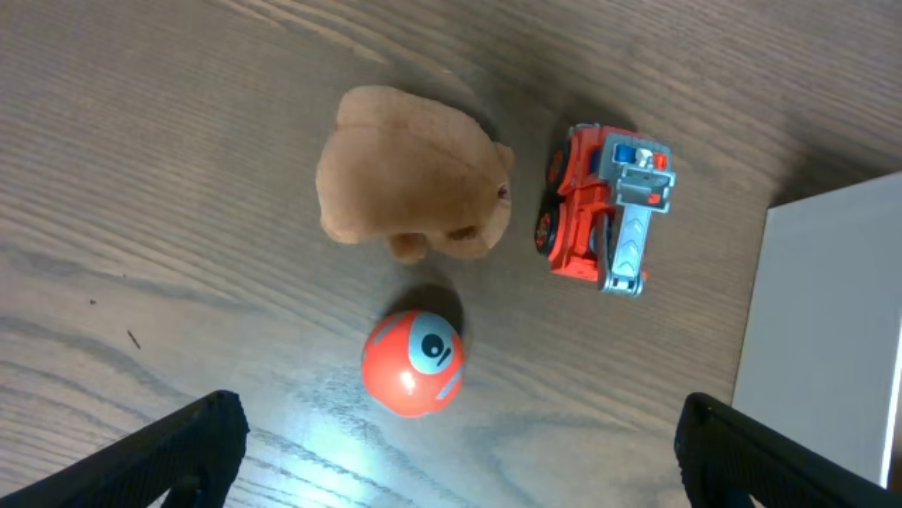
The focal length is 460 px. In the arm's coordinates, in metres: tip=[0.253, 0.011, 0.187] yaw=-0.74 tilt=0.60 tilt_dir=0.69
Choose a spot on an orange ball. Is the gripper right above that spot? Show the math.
Orange ball: at (412, 361)
Where the gripper would land: (425, 357)
Offset right in the picture ≈ -0.007 m
Offset up in the picture ≈ -0.003 m
Picture right, in the arm's axes = (cos(yaw), sin(yaw)) = (cos(-0.74), sin(-0.74)) = (0.738, -0.674)
Picture up, in the arm's axes = (-sin(yaw), cos(yaw)) = (0.674, 0.738)
Move = offset right × picture right + offset up × picture up = -0.007 × (0.738, -0.674) + (-0.003) × (0.674, 0.738) = (-0.007, 0.003) m
New position = tip + move = (0.253, 0.011) + (-0.007, 0.003) = (0.246, 0.014) m
Length of the move = √((-0.007)² + 0.003²) = 0.008 m
Lined up (within 0.02 m)? 0.008 < 0.02, so yes
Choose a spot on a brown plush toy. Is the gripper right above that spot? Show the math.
Brown plush toy: at (415, 168)
Where the gripper would land: (425, 357)
Offset right in the picture ≈ -0.008 m
Offset up in the picture ≈ 0.089 m
Picture right, in the arm's axes = (cos(yaw), sin(yaw)) = (cos(-0.74), sin(-0.74)) = (0.738, -0.674)
Picture up, in the arm's axes = (-sin(yaw), cos(yaw)) = (0.674, 0.738)
Move = offset right × picture right + offset up × picture up = -0.008 × (0.738, -0.674) + 0.089 × (0.674, 0.738) = (0.054, 0.071) m
New position = tip + move = (0.253, 0.011) + (0.054, 0.071) = (0.307, 0.082) m
Length of the move = √(0.054² + 0.071²) = 0.089 m
Lined up (within 0.02 m)? 0.089 ≥ 0.02, so no
